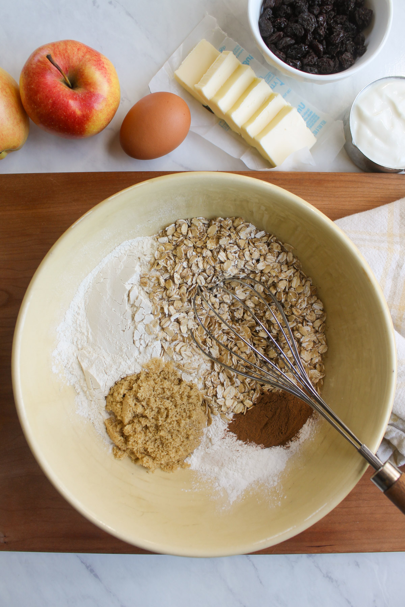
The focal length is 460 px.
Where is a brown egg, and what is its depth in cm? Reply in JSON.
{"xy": [155, 125], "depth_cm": 34.4}
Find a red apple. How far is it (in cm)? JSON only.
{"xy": [69, 88], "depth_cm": 34.0}
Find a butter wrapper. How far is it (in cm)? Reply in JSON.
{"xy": [232, 139], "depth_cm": 38.0}
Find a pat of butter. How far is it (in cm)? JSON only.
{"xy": [196, 67], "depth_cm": 37.1}
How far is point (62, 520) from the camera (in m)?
0.356
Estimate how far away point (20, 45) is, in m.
0.380
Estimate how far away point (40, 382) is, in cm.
32.4
